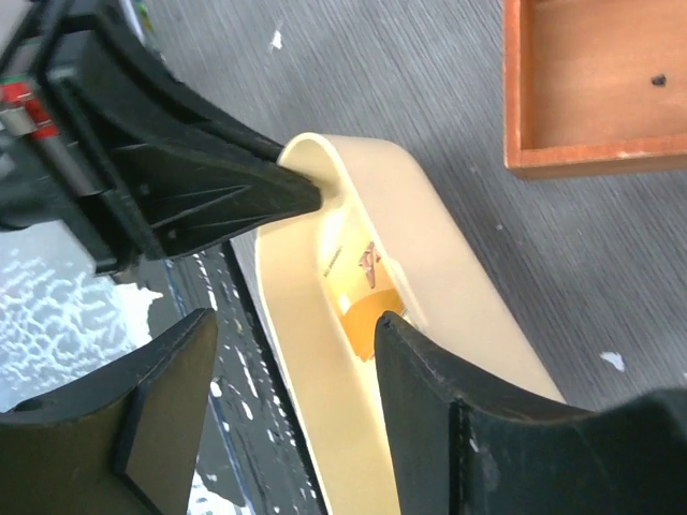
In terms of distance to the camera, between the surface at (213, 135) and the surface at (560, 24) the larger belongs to the surface at (560, 24).
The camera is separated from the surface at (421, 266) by 14.6 cm.
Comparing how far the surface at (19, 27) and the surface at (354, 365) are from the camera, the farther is the surface at (354, 365).
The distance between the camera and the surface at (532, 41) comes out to 23.7 cm.
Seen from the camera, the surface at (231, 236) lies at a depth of 21.8 cm.
